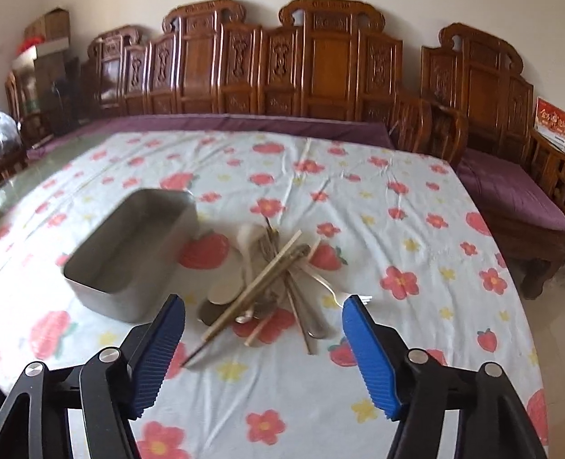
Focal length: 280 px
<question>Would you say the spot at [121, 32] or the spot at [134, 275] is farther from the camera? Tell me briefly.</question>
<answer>My answer is the spot at [121, 32].</answer>
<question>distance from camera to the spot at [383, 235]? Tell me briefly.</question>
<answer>About 41.5cm.</answer>
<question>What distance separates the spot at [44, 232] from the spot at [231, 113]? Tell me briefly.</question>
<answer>It's about 114.7cm.</answer>
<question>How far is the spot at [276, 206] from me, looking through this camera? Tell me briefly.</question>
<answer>Looks like 46.8cm.</answer>
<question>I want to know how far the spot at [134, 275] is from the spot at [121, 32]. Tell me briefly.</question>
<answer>It's about 181.3cm.</answer>
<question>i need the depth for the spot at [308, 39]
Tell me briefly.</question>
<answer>112.6cm.</answer>
